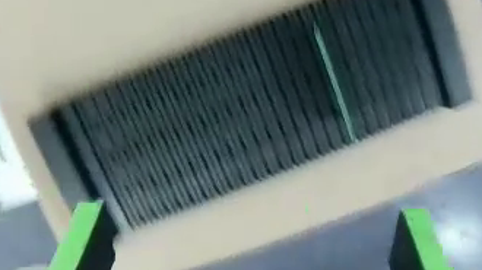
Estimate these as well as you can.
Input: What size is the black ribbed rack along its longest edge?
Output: 47.7 centimeters
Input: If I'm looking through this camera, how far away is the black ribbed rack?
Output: 58.1 centimeters
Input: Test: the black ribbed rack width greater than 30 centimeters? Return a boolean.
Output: false
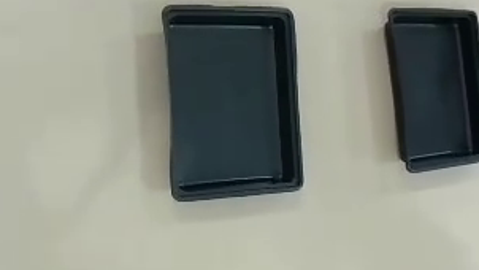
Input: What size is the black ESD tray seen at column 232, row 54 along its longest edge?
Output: 19.1 centimeters
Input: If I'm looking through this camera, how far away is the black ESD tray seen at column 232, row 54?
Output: 58.0 centimeters
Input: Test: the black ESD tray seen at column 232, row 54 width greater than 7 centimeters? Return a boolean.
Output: true
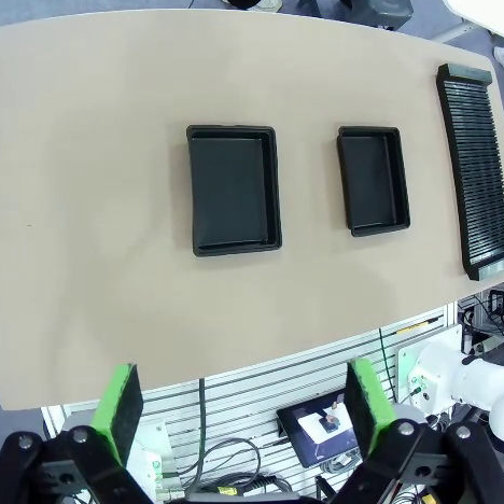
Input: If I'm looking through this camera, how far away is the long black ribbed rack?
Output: 73.9 centimeters
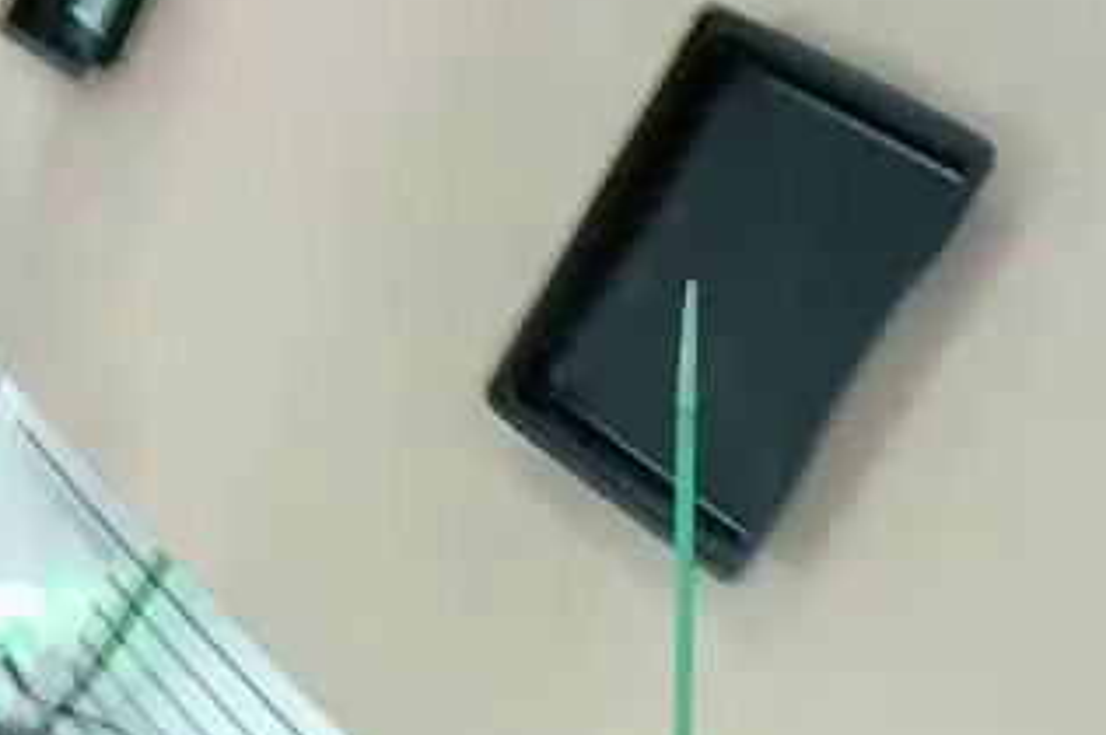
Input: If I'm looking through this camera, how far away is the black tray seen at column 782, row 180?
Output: 48.7 centimeters
